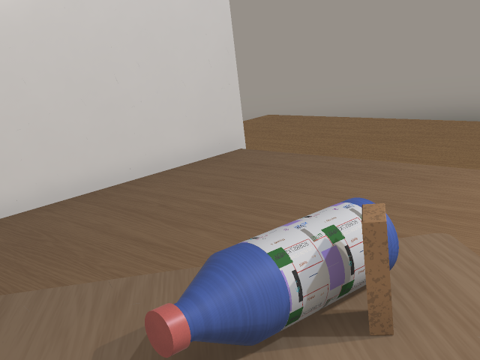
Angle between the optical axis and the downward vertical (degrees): 76
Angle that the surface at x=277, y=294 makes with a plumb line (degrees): 13
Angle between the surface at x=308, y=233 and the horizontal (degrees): 26
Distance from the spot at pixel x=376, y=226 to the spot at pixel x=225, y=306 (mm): 107
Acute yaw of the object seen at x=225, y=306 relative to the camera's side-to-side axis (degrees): 42
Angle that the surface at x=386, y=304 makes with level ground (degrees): 90
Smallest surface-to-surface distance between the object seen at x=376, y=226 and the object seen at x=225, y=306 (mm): 7
